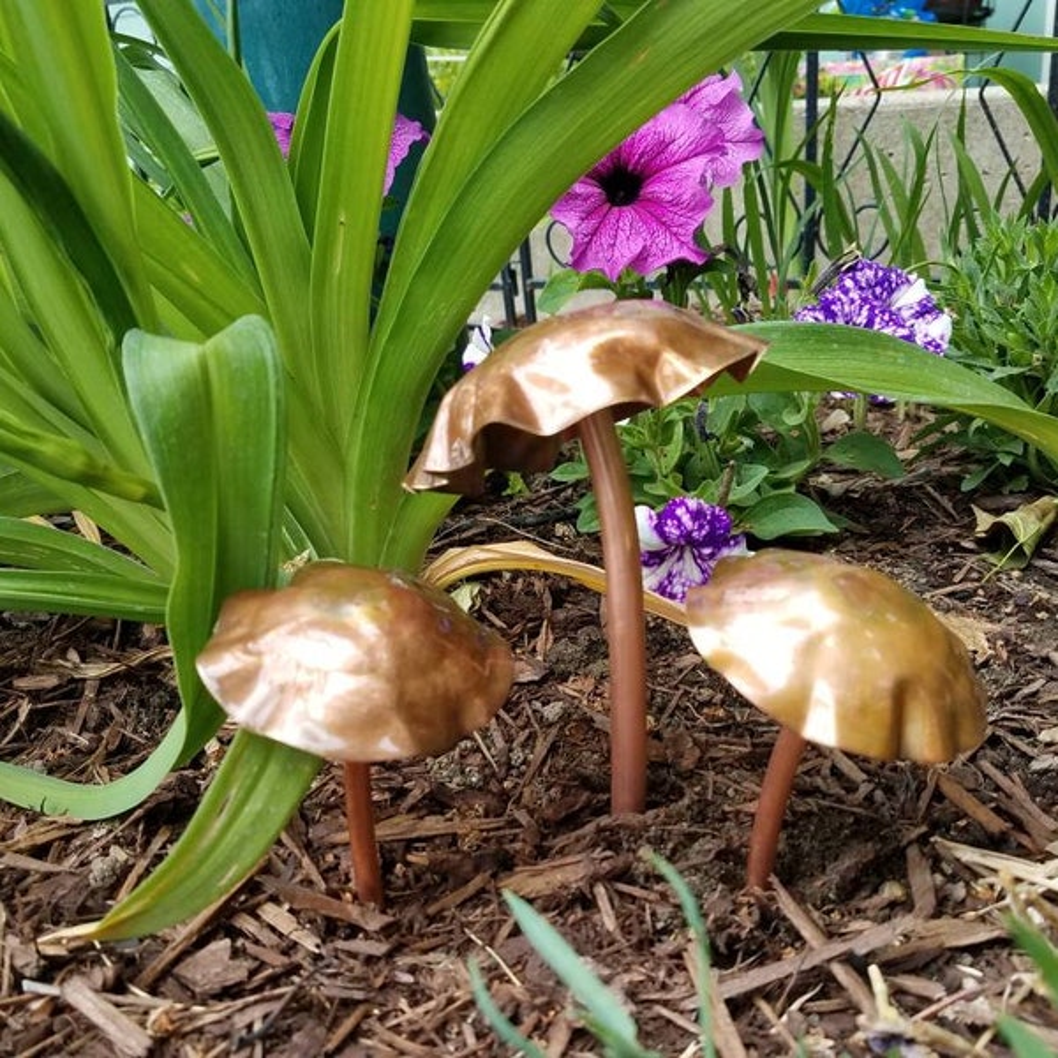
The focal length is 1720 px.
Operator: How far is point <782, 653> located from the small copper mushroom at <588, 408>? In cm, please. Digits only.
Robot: 10.1
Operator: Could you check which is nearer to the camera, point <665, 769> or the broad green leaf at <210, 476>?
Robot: broad green leaf at <210, 476>
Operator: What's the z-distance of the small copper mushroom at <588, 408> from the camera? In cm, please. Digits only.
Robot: 56.0
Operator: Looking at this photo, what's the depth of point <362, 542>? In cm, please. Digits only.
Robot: 78.5
